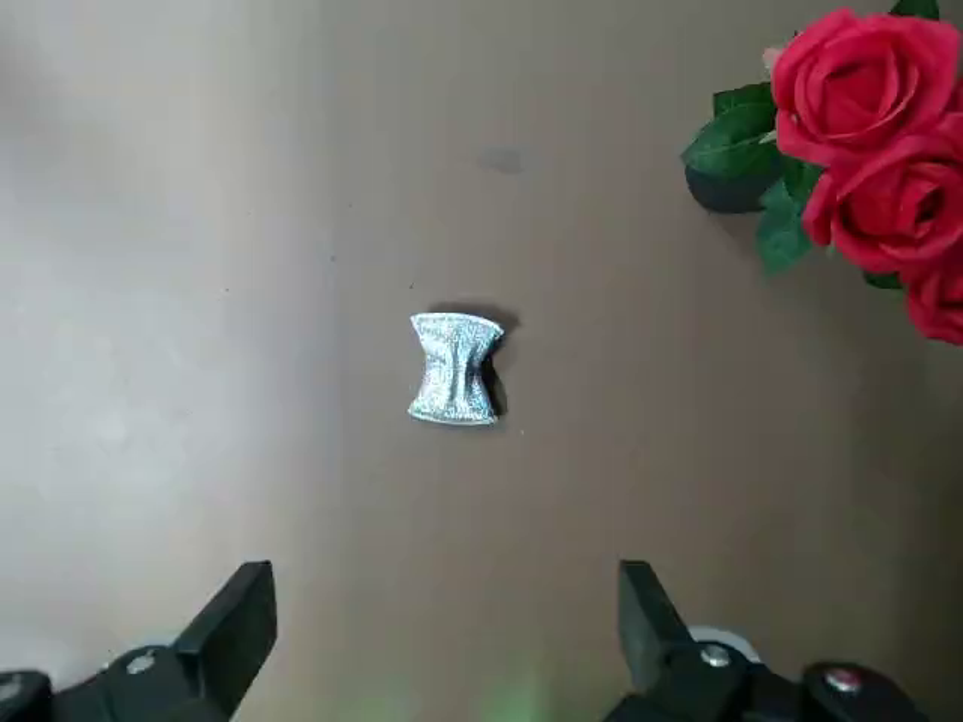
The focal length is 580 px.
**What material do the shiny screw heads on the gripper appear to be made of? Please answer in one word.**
Metal

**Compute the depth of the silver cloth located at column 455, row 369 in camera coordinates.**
approx. 59.5cm

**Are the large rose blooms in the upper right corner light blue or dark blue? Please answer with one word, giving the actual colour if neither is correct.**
Red

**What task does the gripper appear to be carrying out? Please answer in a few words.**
Approaching a small silver object, apparently to grasp it

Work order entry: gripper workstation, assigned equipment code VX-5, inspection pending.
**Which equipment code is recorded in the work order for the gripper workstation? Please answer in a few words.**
Equipment code VX-5

